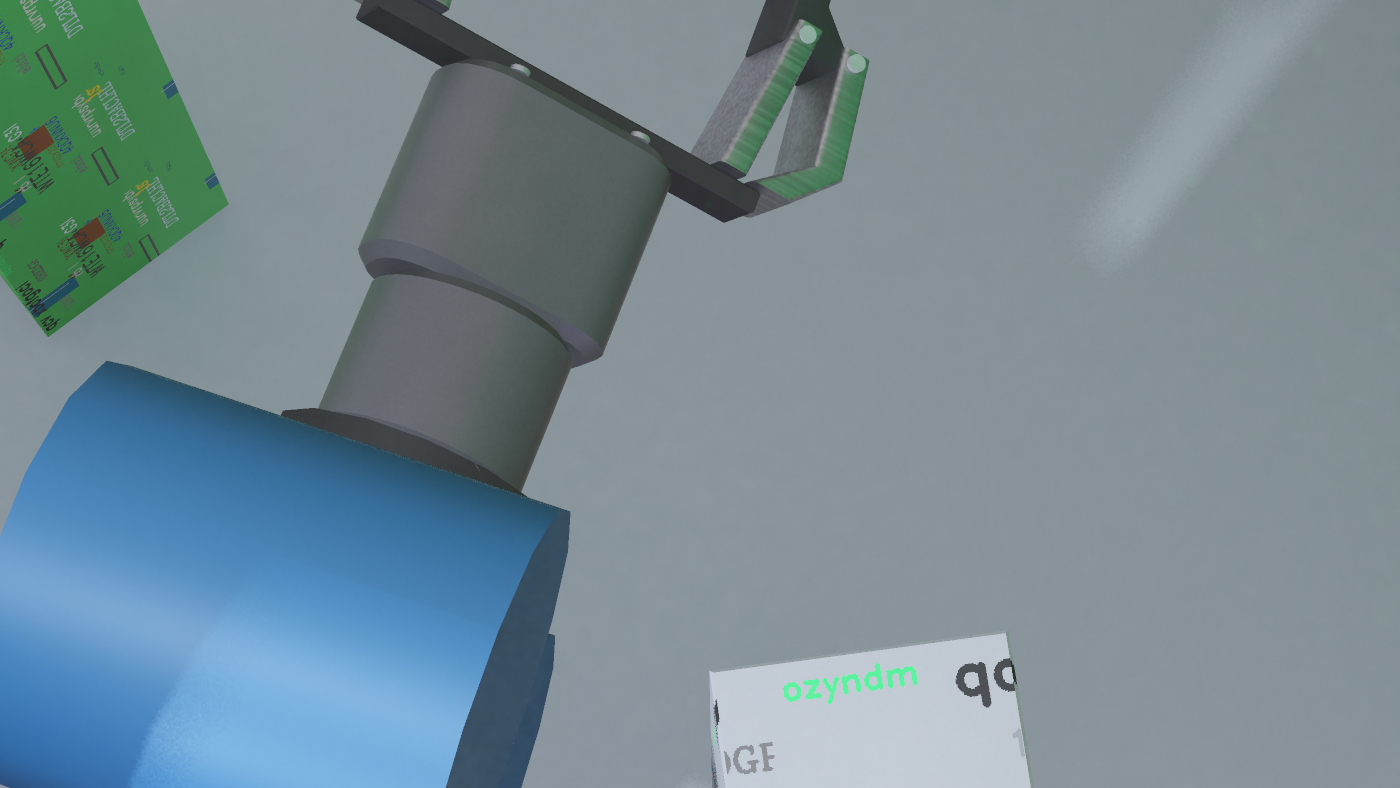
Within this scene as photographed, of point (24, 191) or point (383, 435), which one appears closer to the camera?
point (383, 435)

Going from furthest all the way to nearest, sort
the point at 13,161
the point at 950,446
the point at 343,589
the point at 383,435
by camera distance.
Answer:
1. the point at 950,446
2. the point at 13,161
3. the point at 383,435
4. the point at 343,589

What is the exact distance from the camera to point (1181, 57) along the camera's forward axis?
3.417 ft

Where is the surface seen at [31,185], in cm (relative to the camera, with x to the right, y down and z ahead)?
(-18.4, -5.7, 92.0)

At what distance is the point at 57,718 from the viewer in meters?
0.627

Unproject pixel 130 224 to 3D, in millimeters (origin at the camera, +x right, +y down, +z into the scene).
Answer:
(-168, -50, 990)

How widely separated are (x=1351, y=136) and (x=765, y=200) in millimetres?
281

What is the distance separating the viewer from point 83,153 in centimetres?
92.6

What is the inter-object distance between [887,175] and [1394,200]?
15.6 cm

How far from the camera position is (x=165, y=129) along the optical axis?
95.0 cm

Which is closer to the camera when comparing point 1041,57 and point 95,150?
point 95,150

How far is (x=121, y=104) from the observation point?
3.006ft

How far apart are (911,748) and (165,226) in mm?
336

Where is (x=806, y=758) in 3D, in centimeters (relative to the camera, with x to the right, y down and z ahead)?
(2.5, 8.5, 78.4)

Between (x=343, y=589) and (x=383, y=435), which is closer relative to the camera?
(x=343, y=589)

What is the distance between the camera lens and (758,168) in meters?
1.033

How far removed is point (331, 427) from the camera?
75.3 centimetres

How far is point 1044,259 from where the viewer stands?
3.361 ft

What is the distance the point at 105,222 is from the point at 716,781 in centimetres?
25.1

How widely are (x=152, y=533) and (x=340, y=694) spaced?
47mm

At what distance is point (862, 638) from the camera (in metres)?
0.994

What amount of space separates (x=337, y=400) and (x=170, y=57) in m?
0.308

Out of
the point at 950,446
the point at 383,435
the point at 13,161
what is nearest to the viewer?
the point at 383,435
